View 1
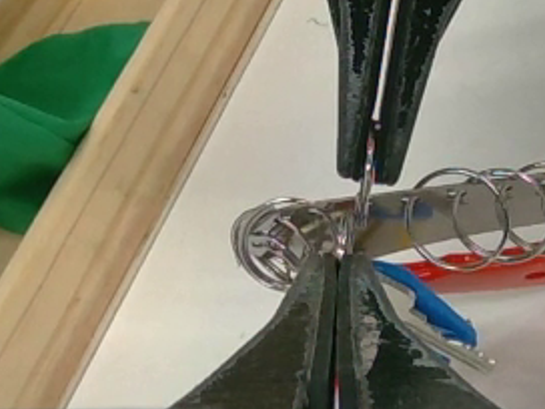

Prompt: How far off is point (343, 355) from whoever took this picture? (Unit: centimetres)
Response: 9.7

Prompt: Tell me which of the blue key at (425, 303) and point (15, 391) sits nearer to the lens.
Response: blue key at (425, 303)

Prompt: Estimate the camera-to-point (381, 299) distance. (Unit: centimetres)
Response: 11.6

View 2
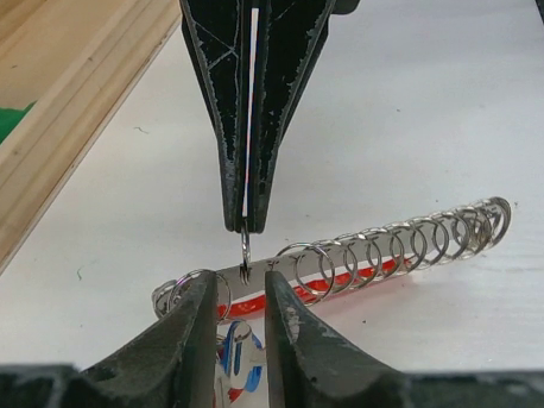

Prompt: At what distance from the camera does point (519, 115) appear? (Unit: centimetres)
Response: 30.6

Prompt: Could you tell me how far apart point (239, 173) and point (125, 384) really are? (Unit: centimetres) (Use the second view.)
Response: 7.9

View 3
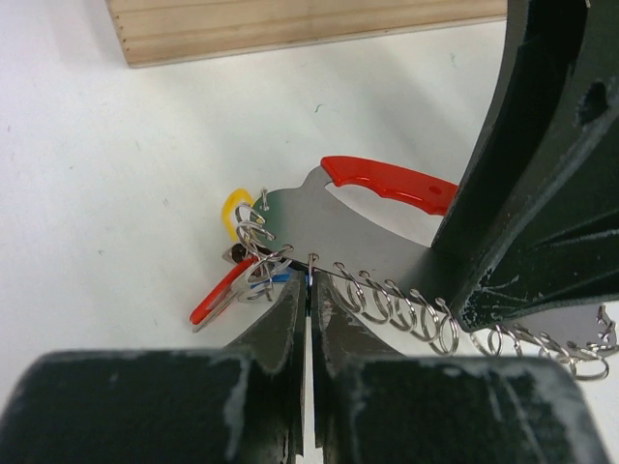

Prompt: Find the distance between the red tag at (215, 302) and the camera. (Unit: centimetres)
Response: 19.2

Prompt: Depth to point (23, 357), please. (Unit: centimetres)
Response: 17.1

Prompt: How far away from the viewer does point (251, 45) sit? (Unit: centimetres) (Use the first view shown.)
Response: 41.5

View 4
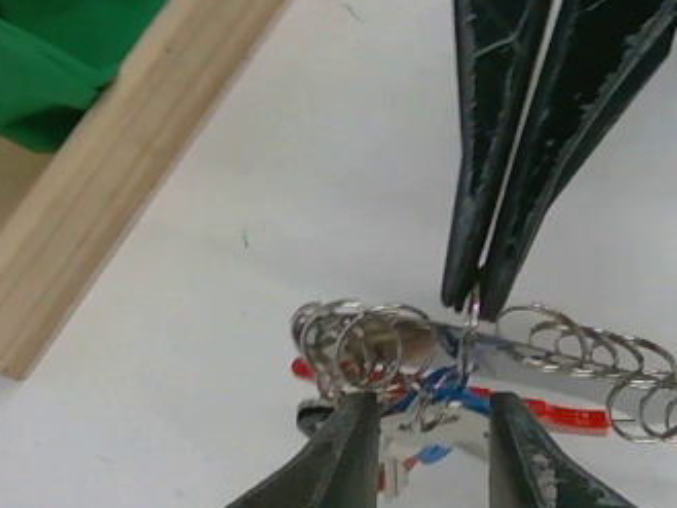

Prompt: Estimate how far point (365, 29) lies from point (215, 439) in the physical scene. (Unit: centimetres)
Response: 22.0

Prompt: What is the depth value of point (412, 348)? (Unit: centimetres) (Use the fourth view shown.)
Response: 17.8

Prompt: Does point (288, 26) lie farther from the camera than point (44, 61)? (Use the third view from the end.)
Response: Nope

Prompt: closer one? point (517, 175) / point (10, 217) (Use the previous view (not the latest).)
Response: point (517, 175)

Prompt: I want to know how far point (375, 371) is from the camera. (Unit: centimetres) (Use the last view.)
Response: 18.0

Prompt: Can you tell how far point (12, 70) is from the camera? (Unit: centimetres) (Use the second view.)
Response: 47.2

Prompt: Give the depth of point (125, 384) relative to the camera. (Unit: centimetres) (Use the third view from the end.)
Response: 6.3

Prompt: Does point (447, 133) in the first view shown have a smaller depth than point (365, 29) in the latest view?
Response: Yep

